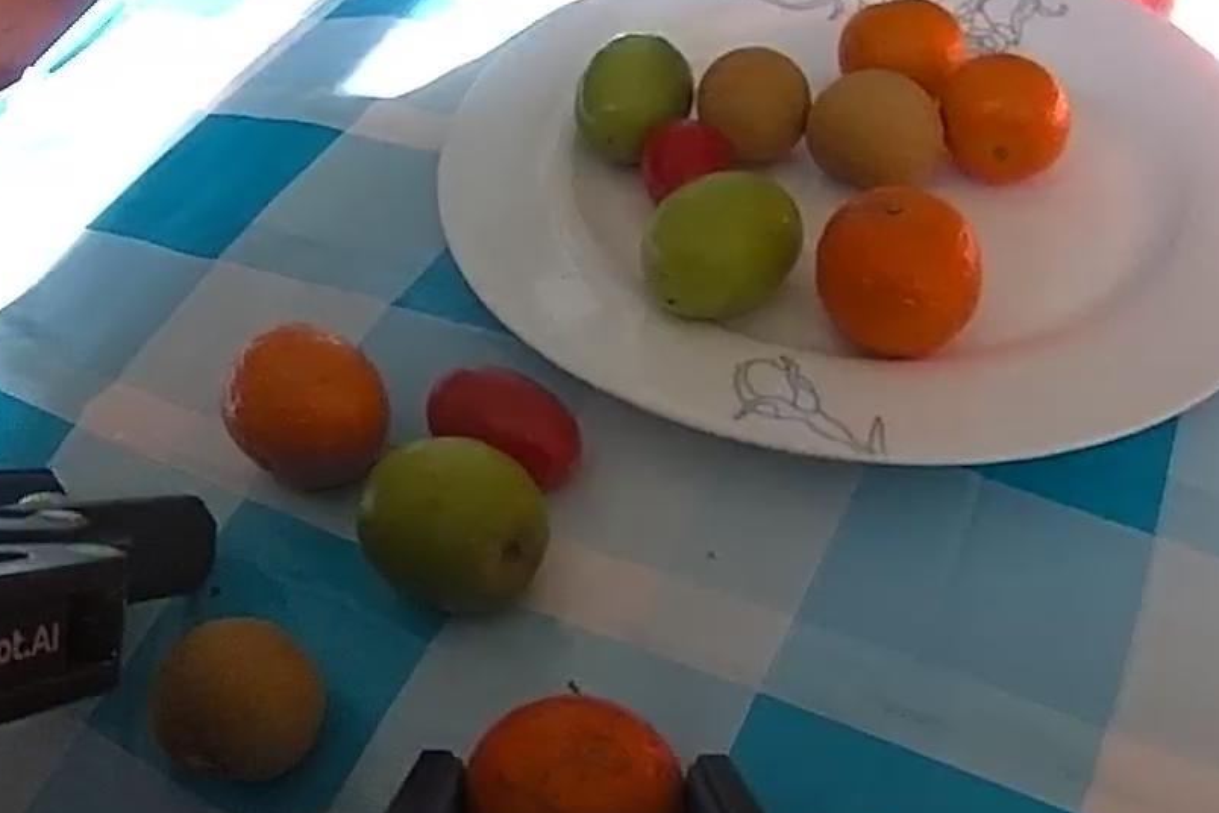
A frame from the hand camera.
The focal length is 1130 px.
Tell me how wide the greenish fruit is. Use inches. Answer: 1.3 inches
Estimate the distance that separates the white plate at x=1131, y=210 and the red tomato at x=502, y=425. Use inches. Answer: 5.9 inches
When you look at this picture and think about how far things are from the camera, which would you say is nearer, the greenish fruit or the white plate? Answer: The greenish fruit
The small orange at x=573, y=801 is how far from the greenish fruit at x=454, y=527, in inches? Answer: 2.6 inches
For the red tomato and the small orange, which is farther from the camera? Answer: The red tomato
